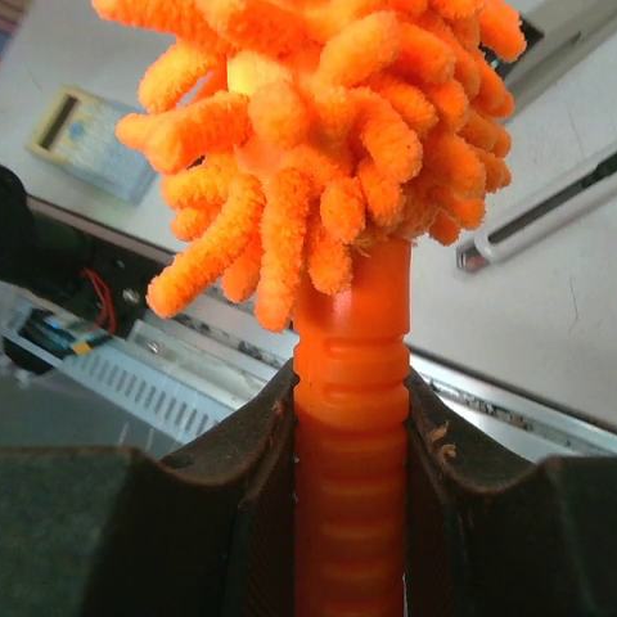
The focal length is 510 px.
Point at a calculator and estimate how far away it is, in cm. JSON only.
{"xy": [73, 138], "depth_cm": 48.1}
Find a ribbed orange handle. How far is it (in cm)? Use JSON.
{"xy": [351, 359], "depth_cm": 10.1}
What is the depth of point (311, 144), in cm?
8.5
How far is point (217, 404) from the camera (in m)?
0.381
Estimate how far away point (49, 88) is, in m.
0.537
